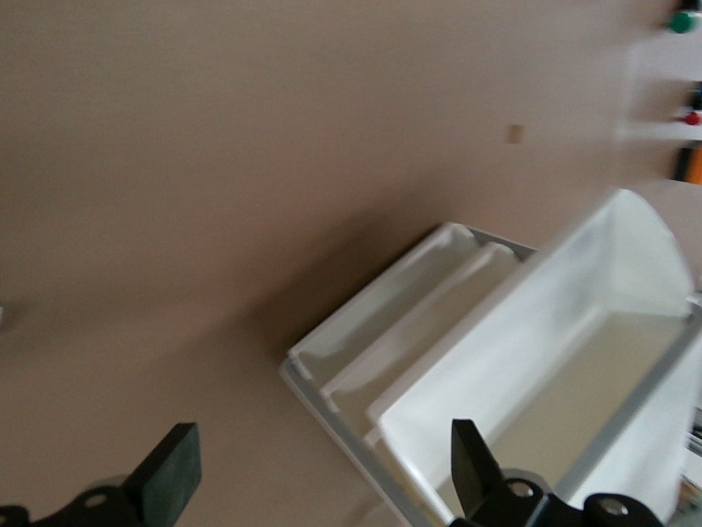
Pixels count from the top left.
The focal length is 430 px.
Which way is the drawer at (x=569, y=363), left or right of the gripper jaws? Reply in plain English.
Right!
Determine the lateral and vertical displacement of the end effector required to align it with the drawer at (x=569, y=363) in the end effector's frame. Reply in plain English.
Move the gripper 0.199 m right and 0.040 m down.
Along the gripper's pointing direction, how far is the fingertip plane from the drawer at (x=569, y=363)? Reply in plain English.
0.205 m forward.
